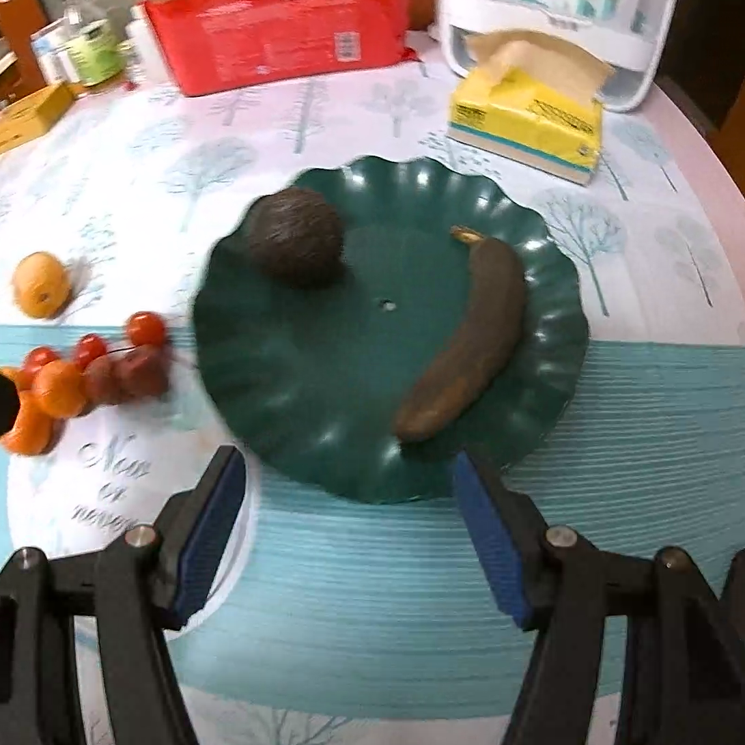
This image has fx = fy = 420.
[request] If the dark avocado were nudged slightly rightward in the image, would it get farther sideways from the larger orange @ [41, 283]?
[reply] Yes.
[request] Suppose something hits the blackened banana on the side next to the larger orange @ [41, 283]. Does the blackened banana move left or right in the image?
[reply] Right.
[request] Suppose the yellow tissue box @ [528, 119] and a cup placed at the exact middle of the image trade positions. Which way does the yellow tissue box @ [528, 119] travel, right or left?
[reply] Left.
